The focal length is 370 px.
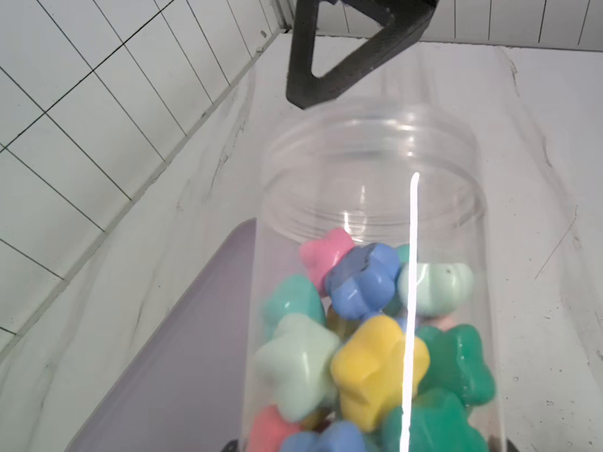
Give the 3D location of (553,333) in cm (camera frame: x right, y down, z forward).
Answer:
(22.0, 8.8, 29.4)

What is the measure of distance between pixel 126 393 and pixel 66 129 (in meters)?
0.316

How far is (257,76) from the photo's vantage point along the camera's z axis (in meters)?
0.669

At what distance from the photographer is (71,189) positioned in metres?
0.539

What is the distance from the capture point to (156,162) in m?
0.628

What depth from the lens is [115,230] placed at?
1.768ft

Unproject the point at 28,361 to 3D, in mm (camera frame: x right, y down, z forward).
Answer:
(-288, 139, 455)

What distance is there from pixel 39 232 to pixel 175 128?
23.2 centimetres

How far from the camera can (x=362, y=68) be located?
0.164 metres

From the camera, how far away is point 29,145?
1.627ft

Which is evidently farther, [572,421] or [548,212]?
[548,212]

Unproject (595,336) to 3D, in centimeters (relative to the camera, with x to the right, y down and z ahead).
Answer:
(25.1, 8.8, 28.2)

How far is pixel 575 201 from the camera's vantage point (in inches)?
14.04

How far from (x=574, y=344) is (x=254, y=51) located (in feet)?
2.270

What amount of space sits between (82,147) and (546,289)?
22.38 inches

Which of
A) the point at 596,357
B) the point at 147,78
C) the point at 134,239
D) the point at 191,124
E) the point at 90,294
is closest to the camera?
the point at 596,357

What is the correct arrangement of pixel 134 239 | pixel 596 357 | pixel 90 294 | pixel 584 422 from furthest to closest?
pixel 134 239
pixel 90 294
pixel 596 357
pixel 584 422

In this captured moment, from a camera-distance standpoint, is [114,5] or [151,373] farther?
[114,5]

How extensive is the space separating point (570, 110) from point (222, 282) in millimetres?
461

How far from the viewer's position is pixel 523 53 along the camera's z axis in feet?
1.679

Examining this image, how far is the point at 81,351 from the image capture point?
1.449 feet

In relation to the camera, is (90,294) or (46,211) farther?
(46,211)

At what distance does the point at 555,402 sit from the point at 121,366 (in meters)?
0.407
